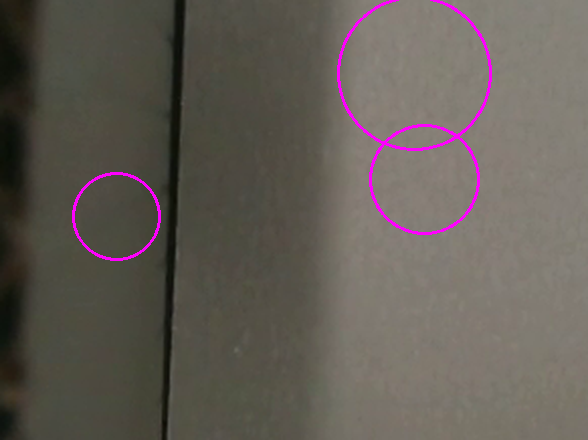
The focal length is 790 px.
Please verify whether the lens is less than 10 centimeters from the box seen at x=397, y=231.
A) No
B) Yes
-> B) Yes
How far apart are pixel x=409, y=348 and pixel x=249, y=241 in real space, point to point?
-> 1.6 centimeters
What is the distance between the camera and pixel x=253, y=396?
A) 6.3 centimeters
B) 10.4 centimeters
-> A) 6.3 centimeters
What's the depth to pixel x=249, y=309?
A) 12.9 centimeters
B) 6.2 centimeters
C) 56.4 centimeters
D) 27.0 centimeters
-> B) 6.2 centimeters
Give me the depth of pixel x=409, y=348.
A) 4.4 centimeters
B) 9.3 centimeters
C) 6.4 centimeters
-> C) 6.4 centimeters
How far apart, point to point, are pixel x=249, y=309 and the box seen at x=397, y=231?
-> 1.3 centimeters
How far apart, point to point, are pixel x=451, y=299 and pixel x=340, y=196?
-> 1.3 centimeters
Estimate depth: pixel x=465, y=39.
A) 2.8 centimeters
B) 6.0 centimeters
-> B) 6.0 centimeters
